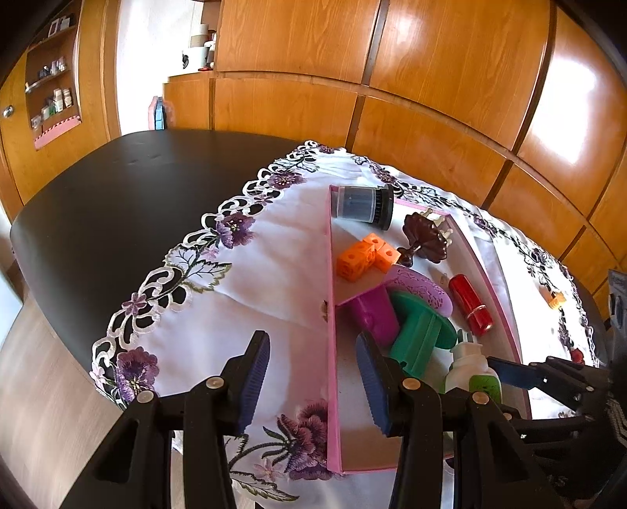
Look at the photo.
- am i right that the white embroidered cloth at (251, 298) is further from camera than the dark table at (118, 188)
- no
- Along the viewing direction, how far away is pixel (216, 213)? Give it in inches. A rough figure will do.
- The range from the camera to pixel (216, 213) is 11 in.
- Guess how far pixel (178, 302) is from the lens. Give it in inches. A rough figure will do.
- Pixel (178, 302) has a depth from the camera of 7 in.
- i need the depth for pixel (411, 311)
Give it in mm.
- From where the picture was taken, pixel (411, 311) is about 177 mm away.
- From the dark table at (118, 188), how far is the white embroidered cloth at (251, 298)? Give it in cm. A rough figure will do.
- The actual distance between the dark table at (118, 188) and the white embroidered cloth at (251, 298) is close to 35 cm.
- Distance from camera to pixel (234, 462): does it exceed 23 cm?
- no
